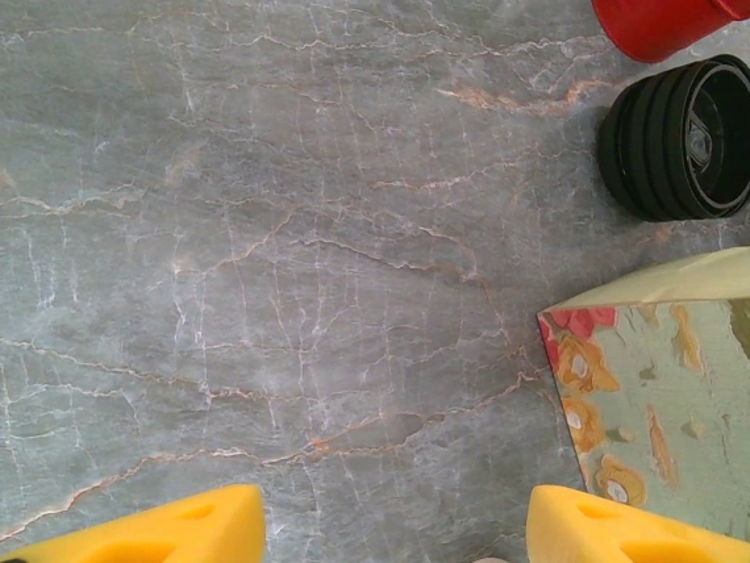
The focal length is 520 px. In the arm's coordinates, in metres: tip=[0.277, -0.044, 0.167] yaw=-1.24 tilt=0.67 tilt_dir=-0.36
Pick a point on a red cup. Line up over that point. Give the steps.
Red cup: pixel (650, 29)
Going straight down, the gripper lands at: (243, 409)
Offset right in the picture ≈ 0.241 m
Offset up in the picture ≈ 0.222 m
Picture right, in the arm's axes = (cos(yaw), sin(yaw)) = (cos(-1.24), sin(-1.24)) = (0.325, -0.946)
Picture up, in the arm's axes = (-sin(yaw), cos(yaw)) = (0.946, 0.325)
Move = offset right · picture right + offset up · picture up = 0.241 · (0.325, -0.946) + 0.222 · (0.946, 0.325) = (0.288, -0.156) m
Goal = tip + move = (0.277, -0.044) + (0.288, -0.156) = (0.565, -0.200) m
Distance to move = √(0.288² + (-0.156)²) = 0.328 m
Lined up before the move (within 0.02 m)? 0.328 ≥ 0.02, so no
